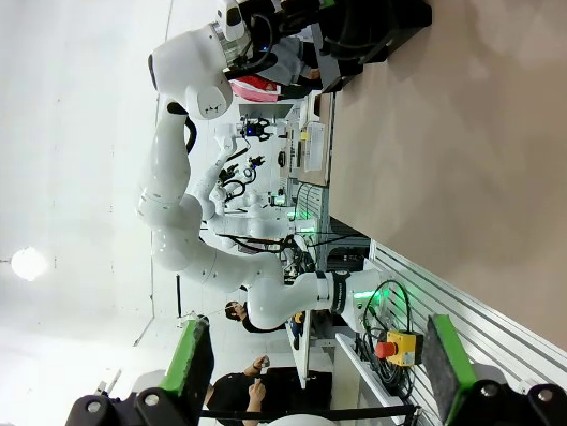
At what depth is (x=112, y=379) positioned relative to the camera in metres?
3.474

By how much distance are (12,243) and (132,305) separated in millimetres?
2001

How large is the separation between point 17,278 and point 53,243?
31.19 inches

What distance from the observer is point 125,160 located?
5.036 m

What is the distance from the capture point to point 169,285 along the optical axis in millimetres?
5191

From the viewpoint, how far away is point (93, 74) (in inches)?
192.30

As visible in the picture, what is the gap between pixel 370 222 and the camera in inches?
33.76

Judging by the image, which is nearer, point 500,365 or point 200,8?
point 500,365

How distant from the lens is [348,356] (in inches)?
46.62

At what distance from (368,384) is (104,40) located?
5.732 meters

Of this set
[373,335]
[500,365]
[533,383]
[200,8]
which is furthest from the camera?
[200,8]

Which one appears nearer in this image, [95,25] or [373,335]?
[373,335]

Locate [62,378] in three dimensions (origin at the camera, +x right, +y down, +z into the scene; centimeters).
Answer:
(-229.5, 167.2, 328.9)

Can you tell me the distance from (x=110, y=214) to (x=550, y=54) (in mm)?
5372

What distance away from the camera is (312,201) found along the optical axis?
2.495m

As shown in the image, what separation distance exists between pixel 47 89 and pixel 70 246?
227.6 cm

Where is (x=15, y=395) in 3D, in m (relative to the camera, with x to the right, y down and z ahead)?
(-2.616, 1.725, 2.807)

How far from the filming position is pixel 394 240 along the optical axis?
0.711 meters

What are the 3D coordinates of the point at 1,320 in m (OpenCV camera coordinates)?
(-3.803, 1.400, 4.089)

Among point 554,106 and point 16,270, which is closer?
point 554,106

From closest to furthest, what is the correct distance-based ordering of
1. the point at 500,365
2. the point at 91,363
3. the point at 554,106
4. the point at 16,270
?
the point at 554,106 < the point at 500,365 < the point at 91,363 < the point at 16,270

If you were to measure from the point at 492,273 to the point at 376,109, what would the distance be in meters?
0.543

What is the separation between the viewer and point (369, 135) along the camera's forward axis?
2.932ft
